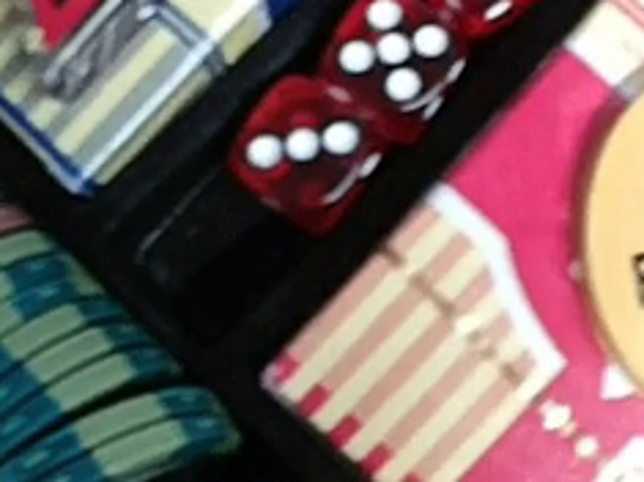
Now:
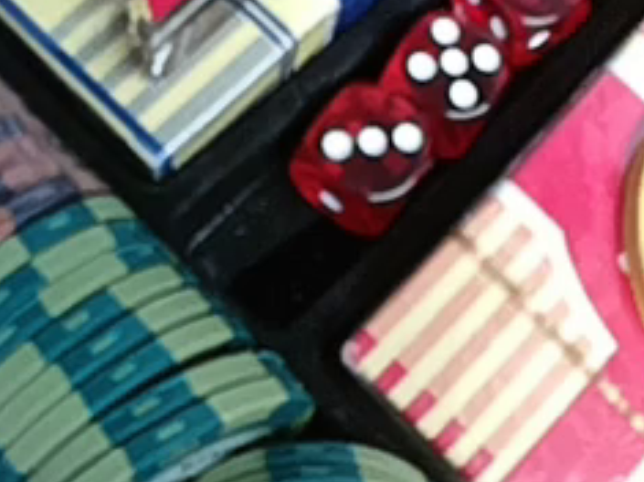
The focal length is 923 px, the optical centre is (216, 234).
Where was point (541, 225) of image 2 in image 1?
[481, 234]
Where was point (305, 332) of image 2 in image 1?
[235, 349]
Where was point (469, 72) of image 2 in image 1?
[411, 59]
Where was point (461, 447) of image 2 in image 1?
[389, 472]
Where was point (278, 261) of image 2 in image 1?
[228, 261]
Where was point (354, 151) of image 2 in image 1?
[283, 157]
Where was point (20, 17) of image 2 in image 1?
out of view
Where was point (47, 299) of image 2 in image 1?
out of view
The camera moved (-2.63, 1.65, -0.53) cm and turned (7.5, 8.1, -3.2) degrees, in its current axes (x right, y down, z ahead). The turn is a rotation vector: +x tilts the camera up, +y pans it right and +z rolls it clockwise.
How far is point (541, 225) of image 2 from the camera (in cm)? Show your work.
In image 1: (481, 234)
Lens distortion: too large to triangulate
Depth by eye ~ 11.4 cm
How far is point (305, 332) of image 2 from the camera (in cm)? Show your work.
In image 1: (235, 349)
Lens distortion: small
With the camera's turn undone = (235, 349) rotated by (-7.5, -8.1, 3.2) degrees = (92, 473)
Shift in x = 92 - 305 = -213 px
Pixels from centre = 92 - 216 = -124 px
Depth = (focal length * move right - pixels from centre * move ahead) / shift = (923 * (-2.63) - (-124) * (-0.53)) / (-213) = (-2427.49 - 65.72) / (-213) = -2493.21 / (-213) = 11.7 cm
